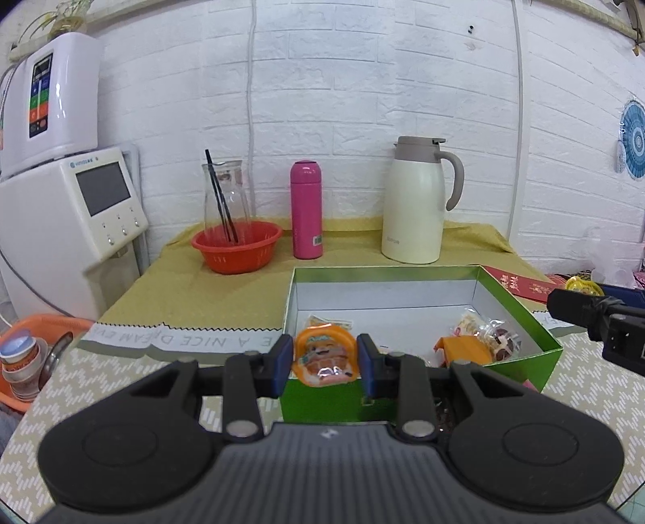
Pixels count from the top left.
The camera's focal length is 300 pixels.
(1) Tell me the actual length of the pink flask. Measure in cm.
Solution: Around 20.1 cm.
(2) Next, the distance between the pink flask seen at (305, 171) and the white appliance seen at (415, 188). Measure in cm.
Solution: Around 21.6 cm.
(3) For a two-finger grasp, how wide is the pink flask, in cm?
Solution: Around 6.1 cm.
(4) I want to know how far the white appliance seen at (415, 188) is from the camera. Measure in cm.
Solution: Around 55.9 cm.
(5) camera to the pink flask distance pls
Measure in cm.
Solution: Around 56.3 cm.
